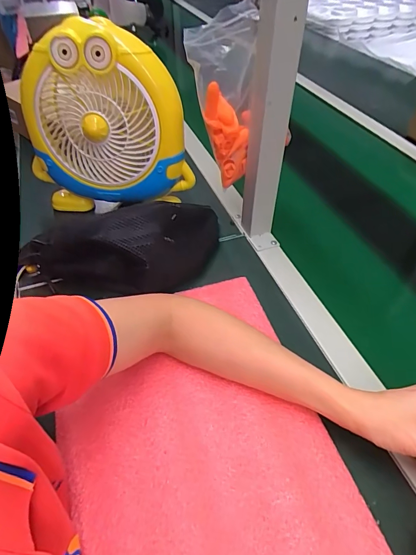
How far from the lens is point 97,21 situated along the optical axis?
0.490m

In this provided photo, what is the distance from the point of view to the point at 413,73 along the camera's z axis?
3.778ft

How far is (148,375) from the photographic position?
1.360 ft

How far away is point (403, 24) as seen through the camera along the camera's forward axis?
1.591 metres

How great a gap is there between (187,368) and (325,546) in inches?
8.02

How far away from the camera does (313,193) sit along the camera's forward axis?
33.07 inches

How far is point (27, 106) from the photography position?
0.541m

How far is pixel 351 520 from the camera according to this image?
31.5cm

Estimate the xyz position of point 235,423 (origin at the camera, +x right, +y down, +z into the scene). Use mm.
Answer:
(28, 149, 376)

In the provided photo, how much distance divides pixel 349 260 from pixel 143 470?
673 millimetres

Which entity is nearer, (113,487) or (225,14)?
(113,487)

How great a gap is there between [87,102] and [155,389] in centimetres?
40.8

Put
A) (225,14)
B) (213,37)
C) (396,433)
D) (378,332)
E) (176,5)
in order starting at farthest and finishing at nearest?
(176,5) → (378,332) → (213,37) → (225,14) → (396,433)

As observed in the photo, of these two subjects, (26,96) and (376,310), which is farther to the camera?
(376,310)

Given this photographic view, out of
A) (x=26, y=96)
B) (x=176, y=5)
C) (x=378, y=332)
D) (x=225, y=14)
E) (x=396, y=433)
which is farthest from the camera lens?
(x=176, y=5)

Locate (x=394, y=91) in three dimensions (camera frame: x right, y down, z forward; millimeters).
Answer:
(618, -613, 1214)

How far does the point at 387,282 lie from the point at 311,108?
0.540 meters

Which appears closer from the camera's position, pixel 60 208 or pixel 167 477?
pixel 167 477

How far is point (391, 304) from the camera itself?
2.599 ft

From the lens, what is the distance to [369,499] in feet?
1.104

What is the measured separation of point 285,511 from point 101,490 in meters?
0.166

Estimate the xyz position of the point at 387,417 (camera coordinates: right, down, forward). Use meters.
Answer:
(0.158, 0.124, 0.325)

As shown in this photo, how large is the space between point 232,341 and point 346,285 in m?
0.574
